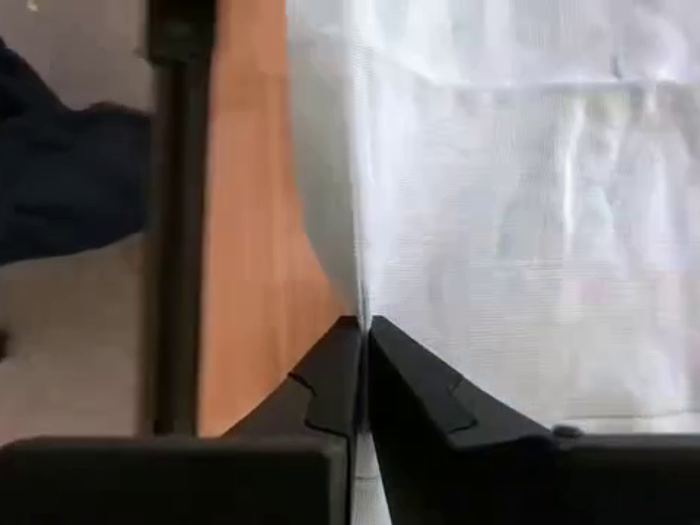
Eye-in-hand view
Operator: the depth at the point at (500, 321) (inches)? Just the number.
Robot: 6.0
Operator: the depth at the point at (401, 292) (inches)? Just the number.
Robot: 6.1
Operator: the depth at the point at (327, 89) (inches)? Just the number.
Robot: 6.3
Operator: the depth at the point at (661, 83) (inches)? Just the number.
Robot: 6.5
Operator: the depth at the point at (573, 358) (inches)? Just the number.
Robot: 6.0
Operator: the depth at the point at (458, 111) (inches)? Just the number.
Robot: 6.5
